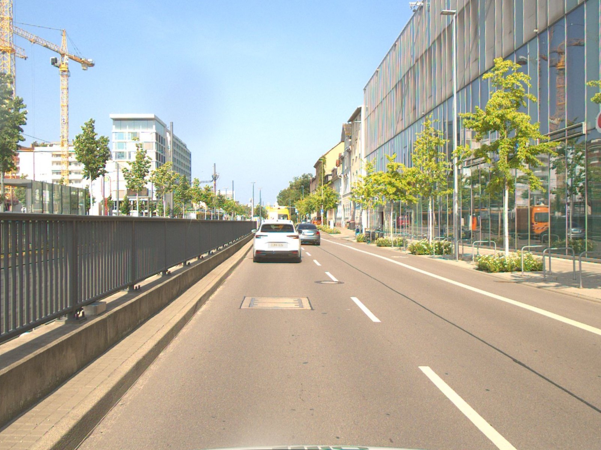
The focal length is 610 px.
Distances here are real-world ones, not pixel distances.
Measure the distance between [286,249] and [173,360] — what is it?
15.3 meters

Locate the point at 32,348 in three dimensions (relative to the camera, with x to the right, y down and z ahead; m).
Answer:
(-2.04, 0.90, 4.56)

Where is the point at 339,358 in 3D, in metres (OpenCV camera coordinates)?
(0.44, 1.43, 6.85)

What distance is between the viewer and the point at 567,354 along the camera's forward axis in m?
7.29

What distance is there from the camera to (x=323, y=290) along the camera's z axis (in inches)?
530

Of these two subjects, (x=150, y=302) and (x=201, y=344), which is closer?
(x=201, y=344)

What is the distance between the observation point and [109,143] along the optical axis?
29.8 metres

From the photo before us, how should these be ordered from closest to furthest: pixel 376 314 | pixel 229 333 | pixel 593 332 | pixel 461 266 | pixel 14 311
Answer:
1. pixel 14 311
2. pixel 229 333
3. pixel 593 332
4. pixel 376 314
5. pixel 461 266

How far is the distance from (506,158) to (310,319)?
45.0 feet

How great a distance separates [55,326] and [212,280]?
8446mm

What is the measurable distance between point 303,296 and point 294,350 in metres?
5.27

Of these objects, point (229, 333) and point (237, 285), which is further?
point (237, 285)

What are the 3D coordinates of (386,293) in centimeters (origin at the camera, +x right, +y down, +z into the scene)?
(186, 140, 1313)

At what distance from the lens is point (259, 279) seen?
51.6 ft

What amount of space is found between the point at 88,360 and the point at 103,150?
25.9 m

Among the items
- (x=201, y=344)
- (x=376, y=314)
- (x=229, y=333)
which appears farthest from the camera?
(x=376, y=314)

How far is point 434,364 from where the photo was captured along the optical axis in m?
6.78

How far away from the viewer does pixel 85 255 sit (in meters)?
6.21

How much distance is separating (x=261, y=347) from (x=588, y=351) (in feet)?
13.1

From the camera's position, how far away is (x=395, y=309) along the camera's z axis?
419 inches

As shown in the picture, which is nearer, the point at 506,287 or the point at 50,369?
the point at 50,369

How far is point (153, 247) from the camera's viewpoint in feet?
31.9

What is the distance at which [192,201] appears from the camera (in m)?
70.0
